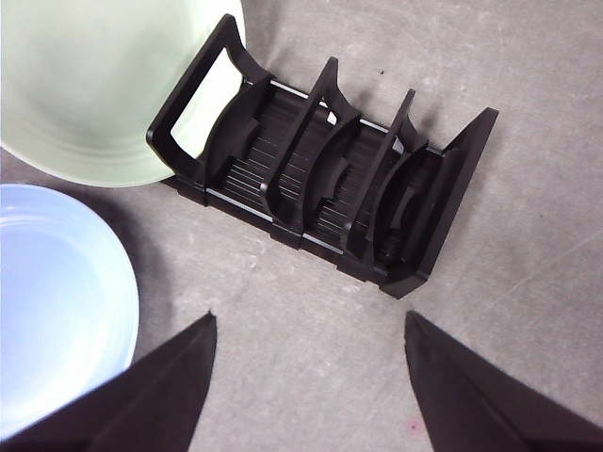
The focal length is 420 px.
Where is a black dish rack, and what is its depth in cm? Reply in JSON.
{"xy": [383, 230], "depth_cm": 30.2}
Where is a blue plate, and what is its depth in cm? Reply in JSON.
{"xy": [68, 287], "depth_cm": 30.1}
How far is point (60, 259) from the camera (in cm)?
30.6
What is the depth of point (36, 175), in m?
0.331
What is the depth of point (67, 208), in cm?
29.7
